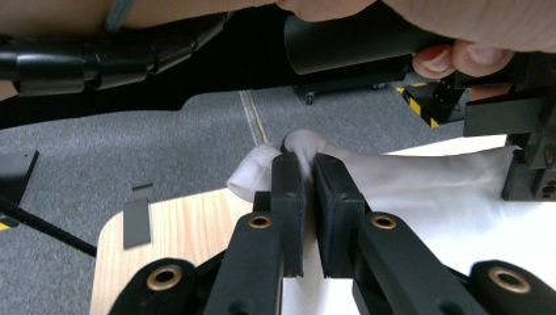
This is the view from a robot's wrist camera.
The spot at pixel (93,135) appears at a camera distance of 124 cm.
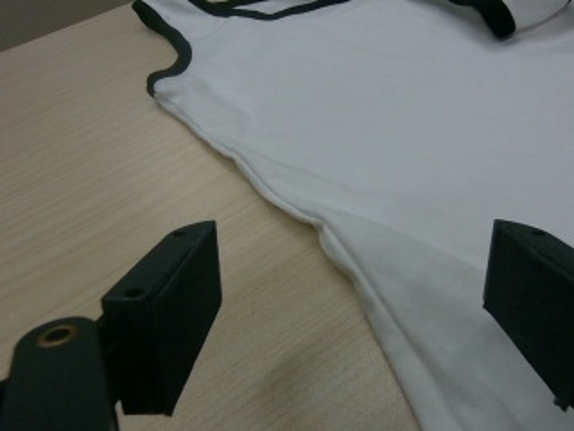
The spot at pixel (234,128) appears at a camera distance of 22 cm.
